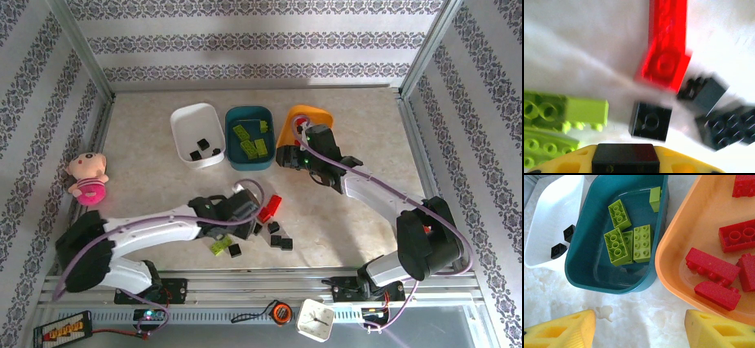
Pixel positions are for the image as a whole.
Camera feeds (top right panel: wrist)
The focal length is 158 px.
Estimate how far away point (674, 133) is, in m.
0.165
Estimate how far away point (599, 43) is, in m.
0.156
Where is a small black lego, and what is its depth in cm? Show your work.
Position in the image: (625, 162)
Opposite edges: (592, 167), (659, 167)
Apparent size = 659 − 592 = 67 px
Actual size ≈ 3.0 cm
Distance from the camera = focal length × actual size / apparent size = 158 × 3.0 / 67 = 7.1 cm
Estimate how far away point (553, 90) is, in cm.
15.1
